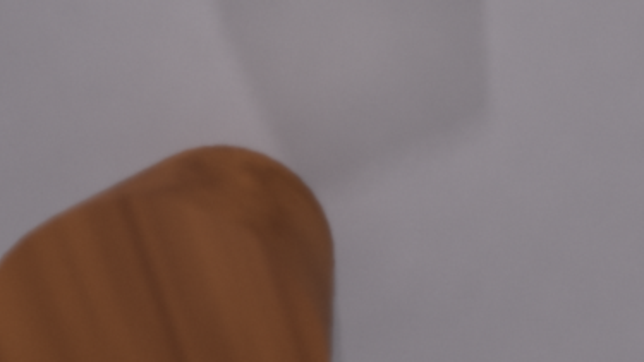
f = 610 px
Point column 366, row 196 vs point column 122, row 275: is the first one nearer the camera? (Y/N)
N

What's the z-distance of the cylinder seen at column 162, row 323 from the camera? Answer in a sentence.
The depth is 64 mm.

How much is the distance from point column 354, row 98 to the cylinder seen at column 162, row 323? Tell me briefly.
Estimated: 52 mm.

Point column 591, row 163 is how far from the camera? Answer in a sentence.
Its depth is about 102 mm.

